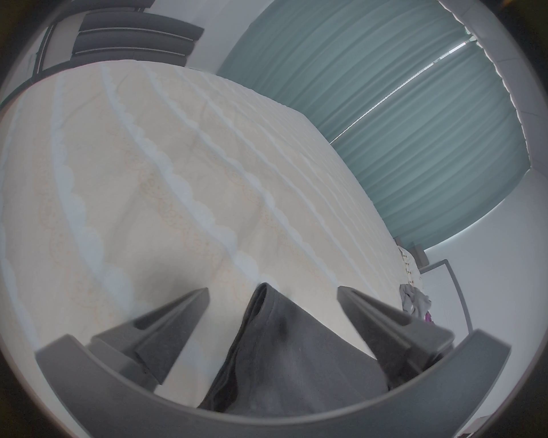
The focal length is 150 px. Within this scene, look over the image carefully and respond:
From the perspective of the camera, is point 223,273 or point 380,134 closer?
point 223,273

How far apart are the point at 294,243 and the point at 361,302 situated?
11.3cm

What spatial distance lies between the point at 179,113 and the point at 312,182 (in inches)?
10.83

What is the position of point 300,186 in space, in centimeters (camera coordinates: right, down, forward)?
(4.8, -5.9, 26.1)

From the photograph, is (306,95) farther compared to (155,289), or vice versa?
(306,95)

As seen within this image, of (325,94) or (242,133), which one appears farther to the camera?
(325,94)

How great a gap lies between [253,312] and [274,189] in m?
0.151

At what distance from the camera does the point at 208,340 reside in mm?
75

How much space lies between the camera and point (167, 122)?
0.130 m

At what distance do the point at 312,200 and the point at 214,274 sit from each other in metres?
0.216

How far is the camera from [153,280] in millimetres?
71

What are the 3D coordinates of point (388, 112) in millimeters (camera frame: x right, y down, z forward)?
(1053, -976, 944)

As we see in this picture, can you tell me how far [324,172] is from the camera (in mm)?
429

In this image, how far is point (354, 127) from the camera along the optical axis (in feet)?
3.818

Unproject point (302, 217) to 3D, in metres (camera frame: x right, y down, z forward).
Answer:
(0.044, -0.003, 0.218)

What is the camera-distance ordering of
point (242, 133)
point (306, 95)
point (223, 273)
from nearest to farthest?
point (223, 273) < point (242, 133) < point (306, 95)

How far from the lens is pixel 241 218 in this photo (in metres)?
0.141

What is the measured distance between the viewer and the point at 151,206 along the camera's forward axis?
8.8 cm

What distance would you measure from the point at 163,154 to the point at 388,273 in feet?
2.266

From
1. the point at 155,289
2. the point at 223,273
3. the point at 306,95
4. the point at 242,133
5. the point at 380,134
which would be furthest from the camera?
the point at 306,95

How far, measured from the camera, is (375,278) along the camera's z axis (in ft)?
1.080

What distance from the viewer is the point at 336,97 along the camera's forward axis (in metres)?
1.100

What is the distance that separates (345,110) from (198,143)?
156.5 cm
